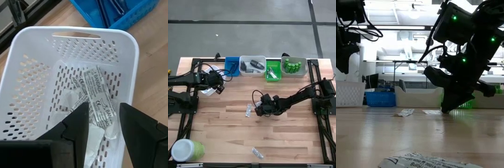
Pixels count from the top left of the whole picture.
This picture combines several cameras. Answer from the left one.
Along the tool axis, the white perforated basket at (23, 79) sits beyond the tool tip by 9 centimeters.
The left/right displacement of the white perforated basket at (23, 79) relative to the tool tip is 10 centimeters to the left.
